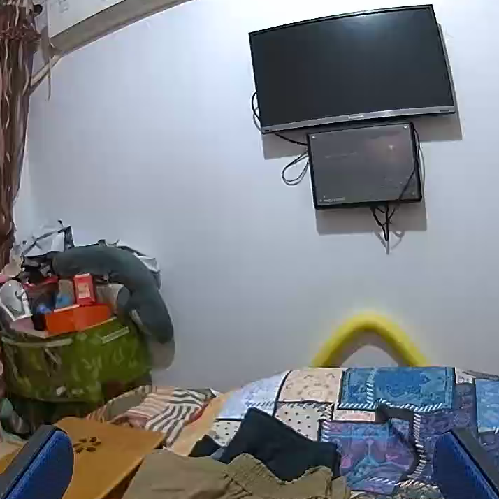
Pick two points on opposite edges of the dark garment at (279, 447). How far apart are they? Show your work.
True size ≈ 17.3 cm
Edges: (235, 434), (337, 464)
Size in pixels = √((337 - 235)² + (464 - 434)²) = 106 px
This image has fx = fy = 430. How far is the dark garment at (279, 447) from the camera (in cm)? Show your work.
Distance = focal length × true size / size in pixels = 430 × 17.3 / 106 = 70.2 cm
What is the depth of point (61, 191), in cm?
201.6
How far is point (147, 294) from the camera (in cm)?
181.4
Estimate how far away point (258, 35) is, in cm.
143.4
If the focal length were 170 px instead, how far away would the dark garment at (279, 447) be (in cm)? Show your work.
Distance = focal length × true size / size in pixels = 170 × 17.3 / 106 = 27.7 cm
